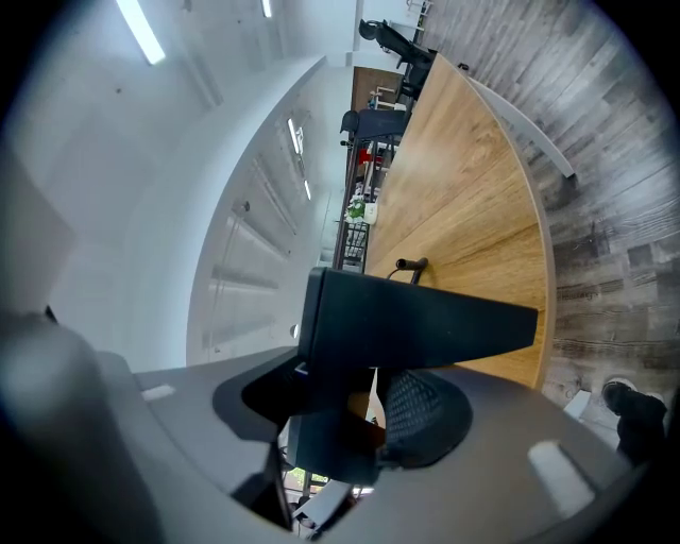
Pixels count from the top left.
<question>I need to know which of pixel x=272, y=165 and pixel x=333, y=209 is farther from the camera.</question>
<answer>pixel x=333, y=209</answer>
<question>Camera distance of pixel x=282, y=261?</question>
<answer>roughly 6.16m</answer>
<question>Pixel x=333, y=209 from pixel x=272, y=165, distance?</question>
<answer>roughly 2.73m</answer>
